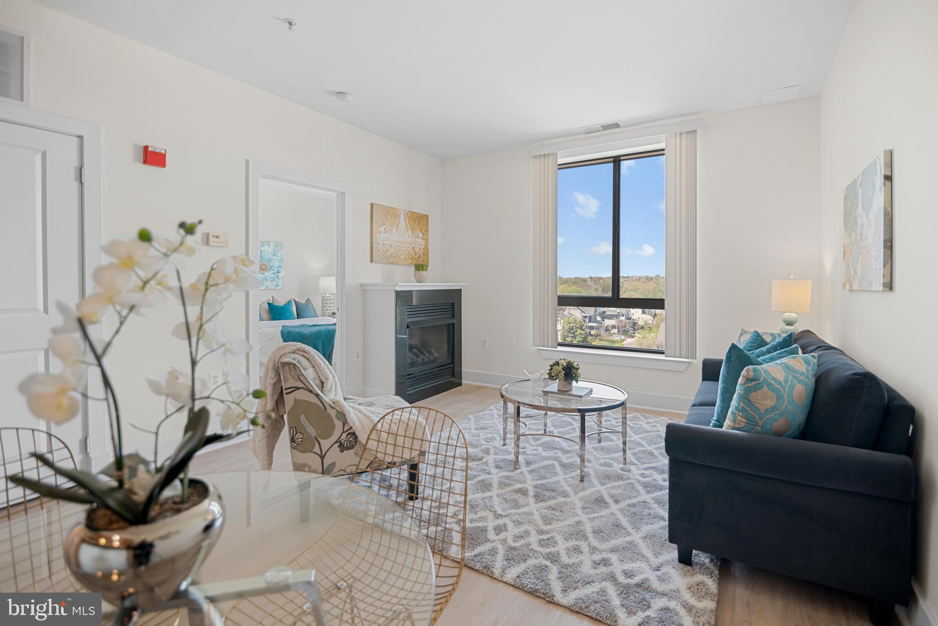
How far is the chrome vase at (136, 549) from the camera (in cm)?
58.2
